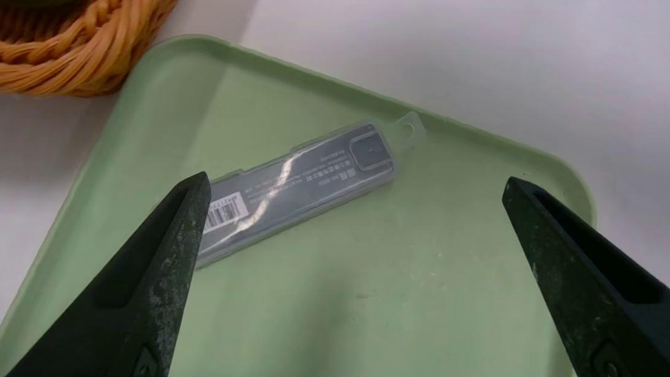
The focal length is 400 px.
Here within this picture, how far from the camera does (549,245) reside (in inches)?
3.86

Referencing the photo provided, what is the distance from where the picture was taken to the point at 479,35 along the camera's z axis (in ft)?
0.85

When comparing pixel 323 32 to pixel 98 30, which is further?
pixel 323 32

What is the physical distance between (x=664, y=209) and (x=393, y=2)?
21.2cm

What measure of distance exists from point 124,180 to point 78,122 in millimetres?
44

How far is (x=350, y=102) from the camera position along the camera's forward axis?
0.760ft

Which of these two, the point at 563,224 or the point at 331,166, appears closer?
the point at 563,224

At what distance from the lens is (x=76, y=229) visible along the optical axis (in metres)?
0.19

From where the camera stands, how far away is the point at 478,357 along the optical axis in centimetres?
20.2

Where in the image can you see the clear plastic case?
(297, 190)

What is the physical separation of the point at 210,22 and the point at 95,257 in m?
0.15

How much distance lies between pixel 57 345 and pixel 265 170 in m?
0.14

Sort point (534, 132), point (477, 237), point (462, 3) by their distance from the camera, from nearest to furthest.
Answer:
1. point (477, 237)
2. point (534, 132)
3. point (462, 3)

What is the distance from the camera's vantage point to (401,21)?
25.6cm

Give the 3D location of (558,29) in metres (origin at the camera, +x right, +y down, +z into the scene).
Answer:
(0.151, -0.107, 0.271)

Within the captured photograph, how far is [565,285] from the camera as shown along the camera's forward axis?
9.1cm

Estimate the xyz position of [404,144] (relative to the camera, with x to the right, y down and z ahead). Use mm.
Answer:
(40, -25, 230)

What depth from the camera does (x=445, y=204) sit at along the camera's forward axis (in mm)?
224
